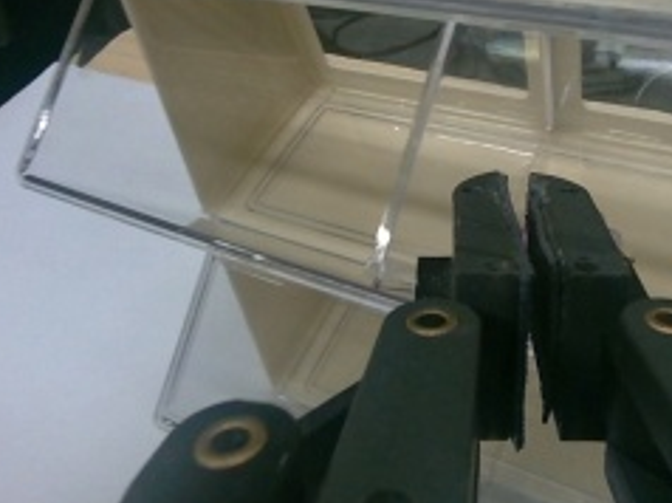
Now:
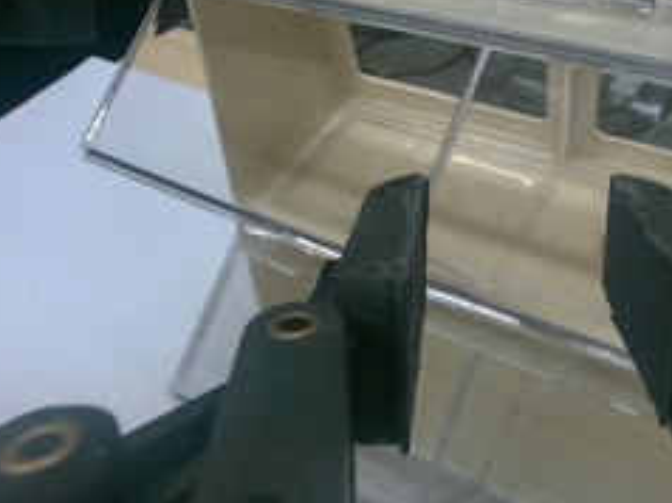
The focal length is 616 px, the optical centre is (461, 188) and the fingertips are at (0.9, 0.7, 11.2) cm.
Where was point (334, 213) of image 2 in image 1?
[312, 216]
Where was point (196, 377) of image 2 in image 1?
[183, 398]
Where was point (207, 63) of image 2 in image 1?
[153, 62]
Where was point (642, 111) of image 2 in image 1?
[631, 68]
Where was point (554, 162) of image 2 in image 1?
[540, 140]
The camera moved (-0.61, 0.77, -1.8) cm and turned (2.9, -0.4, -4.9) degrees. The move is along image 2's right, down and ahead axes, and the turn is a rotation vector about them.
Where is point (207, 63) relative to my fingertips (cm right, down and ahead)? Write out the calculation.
Same point in image 1: (153, 62)
Lens distortion: small
Corrected for the turn = (153, 62) rotated by (-2.9, 0.4, 4.9) degrees = (172, 69)
Parallax in x = 172 - 207 = -35 px
Pixels from centre = 172 - 461 = -289 px
Depth = (focal length × move right - pixels from centre × move ahead) / parallax = (616 × (-0.61) - (-289) × (-1.8)) / (-35) = (-375.76 - 520.2) / (-35) = -895.96 / (-35) = 25.6 cm
Right of the camera = (x - centre x) × depth / focal length = (207 - 461) × 25.6 / 616 = -10.6 cm
Down from the camera = (y - centre y) × depth / focal length = (63 - 188) × 25.6 / 616 = -5.2 cm
From the fingertips = (right, down, depth) - fingertips = (-10.6, -5.2, 25.6) - (0.9, 0.7, 11.2) = (-11.5, -5.9, 14.4) cm
Would the fingertips close on that exact spot? no
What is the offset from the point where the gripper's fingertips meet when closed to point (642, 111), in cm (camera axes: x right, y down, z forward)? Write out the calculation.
Same point in image 1: (631, 68)
Lens distortion: small
Corrected for the turn = (631, 68) rotated by (-2.9, 0.4, 4.9) degrees = (643, 115)
Parallax in y = 115 - 111 = 4 px, too small to triangulate
Depth ≈ 26.5 cm
Right of the camera = (x - centre x) × depth / focal length = (642 - 461) × 26.5 / 616 = 7.8 cm
Down from the camera = (y - centre y) × depth / focal length = (111 - 188) × 26.5 / 616 = -3.3 cm
From the fingertips = (right, down, depth) - fingertips = (7.8, -3.3, 26.5) - (0.9, 0.7, 11.2) = (6.9, -4.0, 15.3) cm
Would the fingertips close on that exact spot? no
